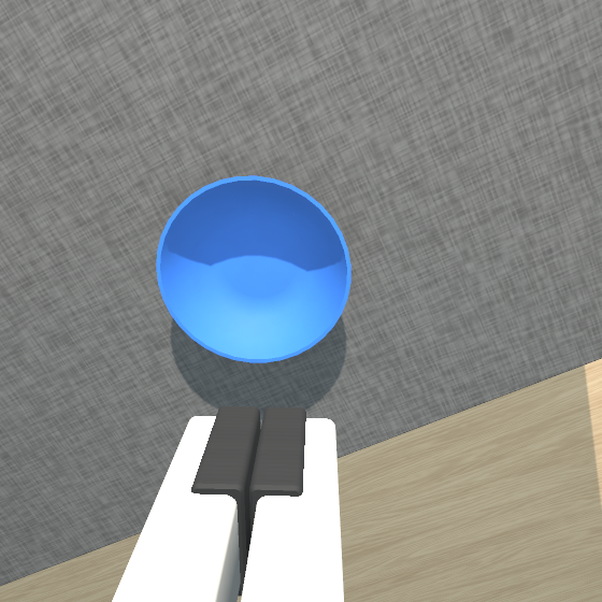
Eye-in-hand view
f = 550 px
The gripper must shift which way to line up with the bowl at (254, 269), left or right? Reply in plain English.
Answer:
Measured against the claw, the bowl lies left.
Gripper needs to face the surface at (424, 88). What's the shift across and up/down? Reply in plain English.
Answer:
For a straight-on approach to the surface at (424, 88), shift the end effector 8.4 cm right and 8.0 cm up.
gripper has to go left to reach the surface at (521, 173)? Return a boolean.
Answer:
False
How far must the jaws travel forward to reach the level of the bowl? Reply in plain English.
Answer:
Along where the gripper points, the separation between its tips and the bowl is 33.4 cm.
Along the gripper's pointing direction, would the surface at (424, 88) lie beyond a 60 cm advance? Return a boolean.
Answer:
False
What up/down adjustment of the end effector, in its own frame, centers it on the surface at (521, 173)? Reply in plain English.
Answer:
To line the gripper up with the surface at (521, 173) in its own frame, it must move 2.0 cm up.
